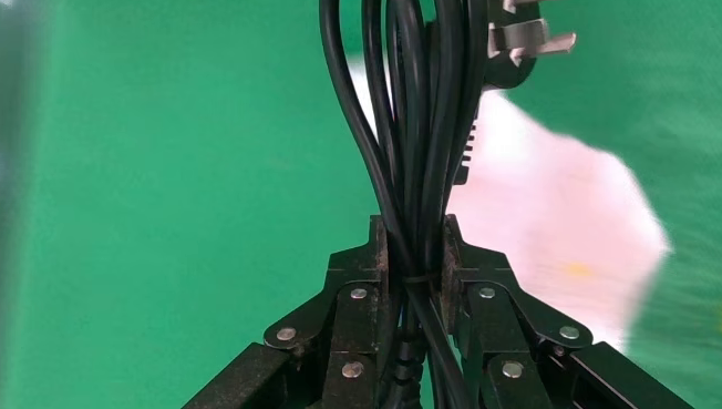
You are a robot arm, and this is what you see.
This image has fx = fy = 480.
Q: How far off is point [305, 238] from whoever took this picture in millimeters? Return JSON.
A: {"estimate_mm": 261}
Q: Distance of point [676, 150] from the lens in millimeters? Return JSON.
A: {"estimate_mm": 195}
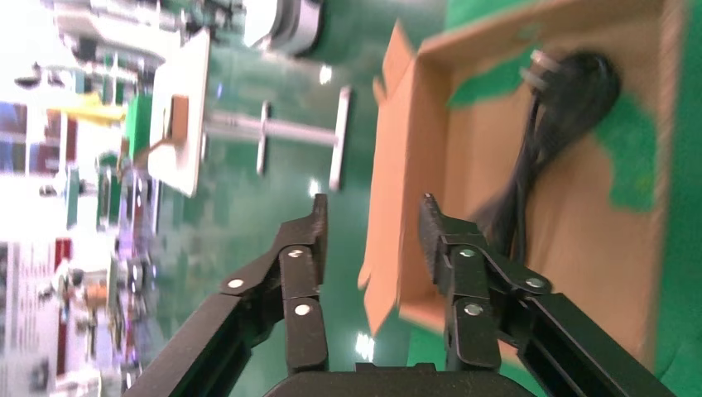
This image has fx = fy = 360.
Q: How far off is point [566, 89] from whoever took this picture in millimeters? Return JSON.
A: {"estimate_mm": 261}
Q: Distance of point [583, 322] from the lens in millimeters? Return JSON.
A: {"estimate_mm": 93}
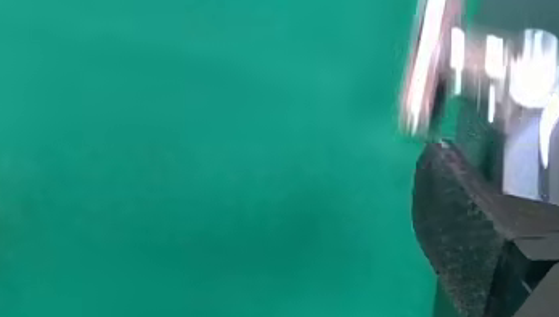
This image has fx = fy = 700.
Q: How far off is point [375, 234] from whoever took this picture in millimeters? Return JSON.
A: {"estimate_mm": 337}
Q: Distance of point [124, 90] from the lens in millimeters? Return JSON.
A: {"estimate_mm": 332}
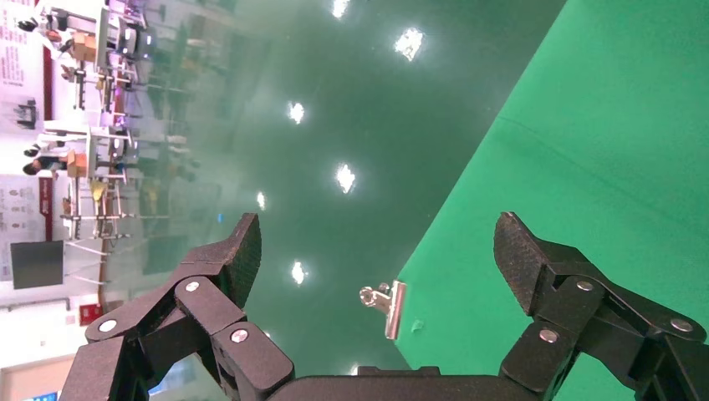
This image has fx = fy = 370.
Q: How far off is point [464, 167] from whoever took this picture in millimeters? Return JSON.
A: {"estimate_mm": 388}
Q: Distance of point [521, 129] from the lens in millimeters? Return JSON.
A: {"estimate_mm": 337}
